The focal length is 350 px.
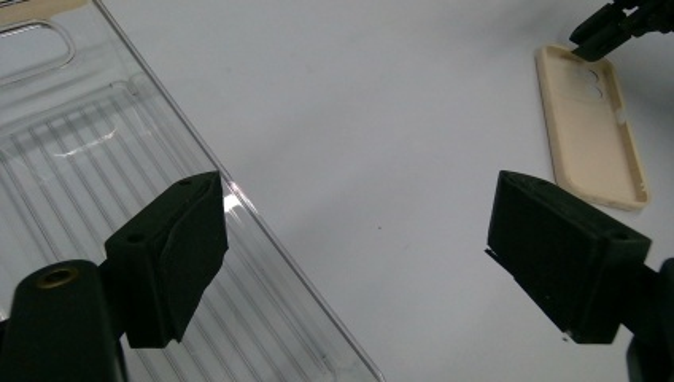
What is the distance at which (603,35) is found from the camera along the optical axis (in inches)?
12.70

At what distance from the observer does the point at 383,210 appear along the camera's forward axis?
24.5 cm

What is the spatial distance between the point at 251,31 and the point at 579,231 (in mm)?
289

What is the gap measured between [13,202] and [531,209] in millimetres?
262

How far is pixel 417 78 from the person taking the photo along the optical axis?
0.30 meters

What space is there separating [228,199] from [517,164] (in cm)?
23.2

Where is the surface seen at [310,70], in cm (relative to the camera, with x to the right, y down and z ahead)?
(-2.1, -9.9, 28.4)

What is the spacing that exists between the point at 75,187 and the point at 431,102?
267 millimetres

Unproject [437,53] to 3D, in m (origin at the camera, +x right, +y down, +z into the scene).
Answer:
(0.095, -0.129, 0.323)

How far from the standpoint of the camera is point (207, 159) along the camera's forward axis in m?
0.23

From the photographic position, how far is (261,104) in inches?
10.29

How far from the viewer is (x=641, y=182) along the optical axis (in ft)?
0.98

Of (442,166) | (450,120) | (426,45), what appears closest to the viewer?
(442,166)

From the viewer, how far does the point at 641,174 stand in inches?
11.82

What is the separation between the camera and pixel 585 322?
0.07 metres

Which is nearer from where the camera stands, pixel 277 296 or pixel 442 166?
pixel 277 296

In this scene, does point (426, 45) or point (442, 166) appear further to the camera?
point (426, 45)

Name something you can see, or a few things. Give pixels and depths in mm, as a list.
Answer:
- tray (97, 159): 219 mm
